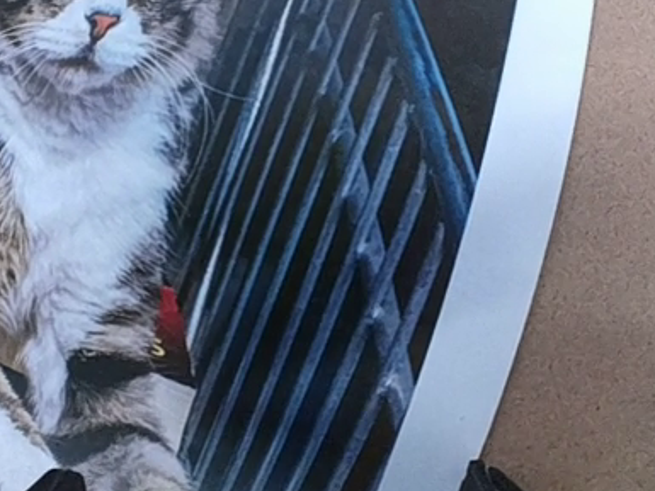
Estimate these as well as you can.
Q1. i need the depth for the point at (75,350)
(in cm)
A1. around 13.1 centimeters

Q2. what is distance of the point at (586,136) to the camera
(in cm)
A2. around 10.5 centimeters

Q3. Estimate how far from the lens the point at (310,221) is. (in cm)
A3. around 11.8 centimeters

